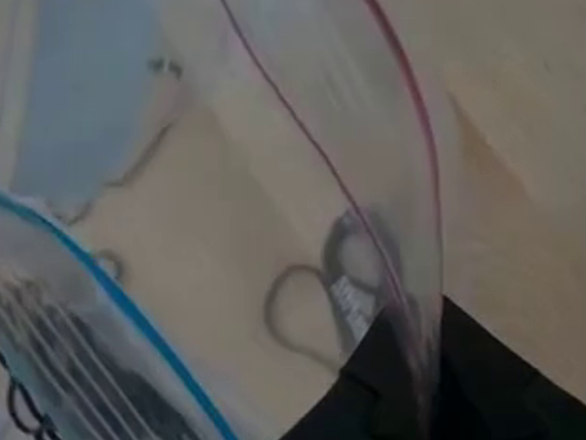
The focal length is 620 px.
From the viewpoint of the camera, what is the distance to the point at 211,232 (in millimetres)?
279

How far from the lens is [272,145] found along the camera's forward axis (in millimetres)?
258

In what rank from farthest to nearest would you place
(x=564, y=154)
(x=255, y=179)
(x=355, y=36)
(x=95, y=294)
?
(x=95, y=294) > (x=255, y=179) > (x=355, y=36) > (x=564, y=154)

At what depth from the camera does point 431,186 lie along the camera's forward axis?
21.9cm

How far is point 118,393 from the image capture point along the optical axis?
318 mm

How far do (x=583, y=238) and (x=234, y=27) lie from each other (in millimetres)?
165

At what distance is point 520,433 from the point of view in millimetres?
59

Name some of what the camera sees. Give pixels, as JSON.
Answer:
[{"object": "clear zipper bag", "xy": [275, 93]}]

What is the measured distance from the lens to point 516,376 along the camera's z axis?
0.232ft

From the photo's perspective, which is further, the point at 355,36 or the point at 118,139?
the point at 118,139

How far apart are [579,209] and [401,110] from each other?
0.07 metres

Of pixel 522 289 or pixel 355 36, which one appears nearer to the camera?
pixel 522 289

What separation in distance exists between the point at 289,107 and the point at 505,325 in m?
0.12

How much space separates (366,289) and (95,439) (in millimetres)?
179

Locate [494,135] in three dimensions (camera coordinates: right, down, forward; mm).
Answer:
(70, -29, 205)

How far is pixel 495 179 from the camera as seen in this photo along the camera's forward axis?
20.6 cm

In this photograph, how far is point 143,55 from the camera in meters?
0.30

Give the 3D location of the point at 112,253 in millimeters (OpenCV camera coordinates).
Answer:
(-87, 16, 315)
